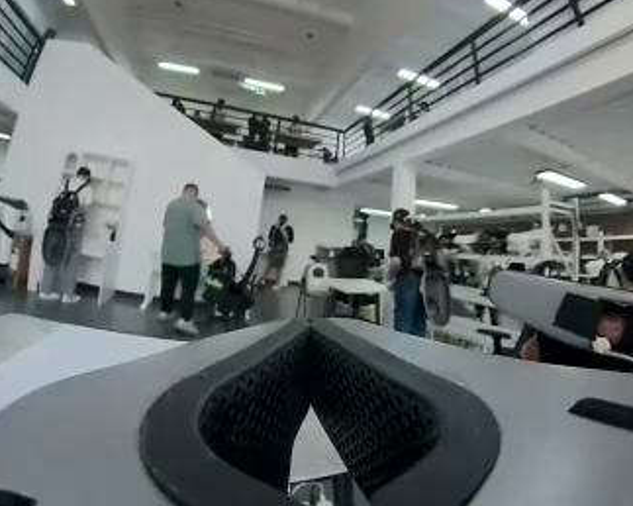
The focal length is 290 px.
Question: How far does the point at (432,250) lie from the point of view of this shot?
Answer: 94.2 inches

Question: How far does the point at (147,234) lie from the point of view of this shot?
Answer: 137.2 inches

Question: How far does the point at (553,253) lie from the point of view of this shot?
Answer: 80.2 inches

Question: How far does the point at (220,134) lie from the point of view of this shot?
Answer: 201.8 inches

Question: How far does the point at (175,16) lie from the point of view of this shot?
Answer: 183.3 inches

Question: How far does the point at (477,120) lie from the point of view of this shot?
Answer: 102.1 inches

